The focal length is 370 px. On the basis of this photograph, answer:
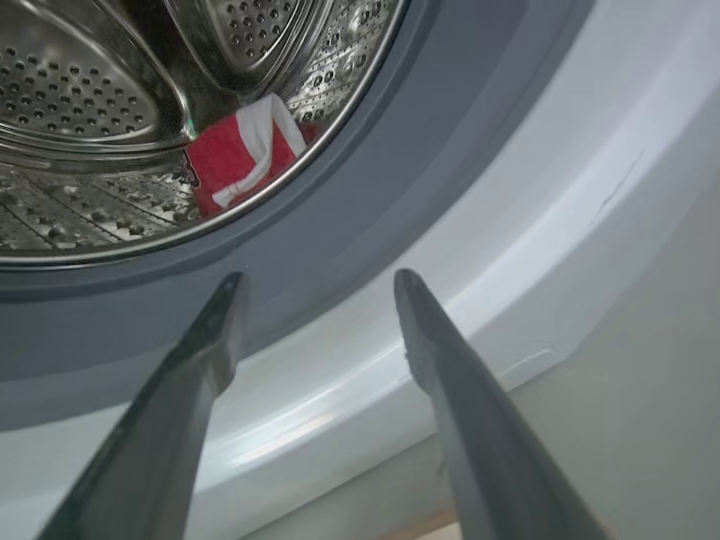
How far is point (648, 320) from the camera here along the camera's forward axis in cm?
50.1

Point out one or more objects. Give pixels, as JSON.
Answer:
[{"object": "steel drum", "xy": [39, 97]}, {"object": "red cloth", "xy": [238, 154]}]

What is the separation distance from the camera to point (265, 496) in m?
0.289

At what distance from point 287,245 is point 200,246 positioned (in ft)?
0.191

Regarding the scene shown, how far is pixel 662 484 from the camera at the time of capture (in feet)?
1.280

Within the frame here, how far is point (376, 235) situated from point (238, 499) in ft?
0.755

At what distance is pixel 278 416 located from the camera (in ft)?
0.730

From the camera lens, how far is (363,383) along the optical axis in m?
0.228

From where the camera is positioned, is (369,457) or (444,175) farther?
(369,457)

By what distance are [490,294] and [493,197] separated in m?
0.059

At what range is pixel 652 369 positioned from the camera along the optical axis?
0.463 meters

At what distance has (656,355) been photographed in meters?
0.472

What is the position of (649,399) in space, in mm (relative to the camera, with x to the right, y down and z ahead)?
(331, 148, 442)

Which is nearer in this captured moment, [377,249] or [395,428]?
[377,249]

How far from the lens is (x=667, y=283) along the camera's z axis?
1.736ft

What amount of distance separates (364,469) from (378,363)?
0.211m

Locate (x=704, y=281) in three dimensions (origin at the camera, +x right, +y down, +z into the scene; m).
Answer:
(0.468, 0.016, 0.523)
